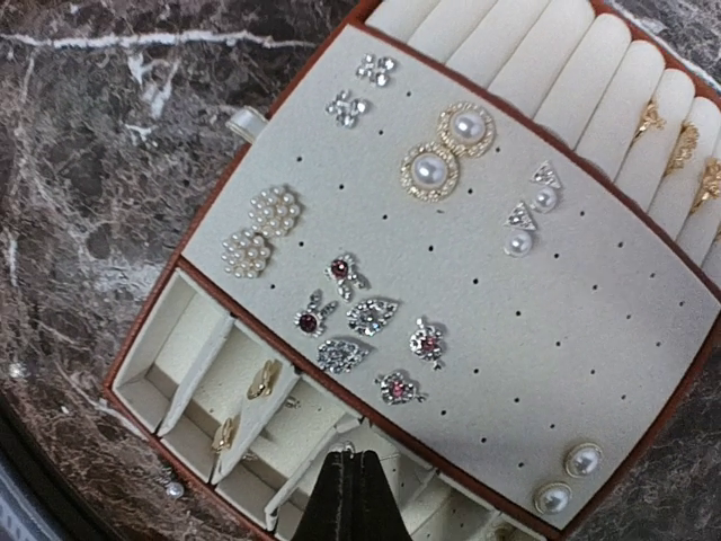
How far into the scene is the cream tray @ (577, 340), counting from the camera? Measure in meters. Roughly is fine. 0.09 m
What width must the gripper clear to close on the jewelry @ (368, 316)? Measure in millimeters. 11 mm
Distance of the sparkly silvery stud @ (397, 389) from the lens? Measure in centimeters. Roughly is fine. 10 cm
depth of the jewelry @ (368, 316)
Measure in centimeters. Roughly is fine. 10 cm
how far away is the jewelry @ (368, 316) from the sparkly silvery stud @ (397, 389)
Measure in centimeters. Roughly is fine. 2 cm
